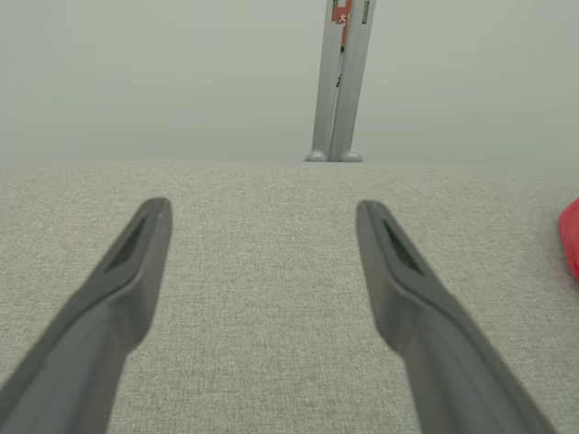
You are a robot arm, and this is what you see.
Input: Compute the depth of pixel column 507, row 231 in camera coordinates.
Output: about 381 mm
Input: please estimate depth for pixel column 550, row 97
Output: about 832 mm
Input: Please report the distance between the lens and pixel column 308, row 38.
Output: about 711 mm
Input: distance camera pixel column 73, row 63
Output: about 665 mm
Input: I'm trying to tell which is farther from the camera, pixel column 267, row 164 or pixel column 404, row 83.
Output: pixel column 404, row 83
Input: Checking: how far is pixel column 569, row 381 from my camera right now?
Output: about 261 mm
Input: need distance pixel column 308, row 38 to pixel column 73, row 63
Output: about 376 mm
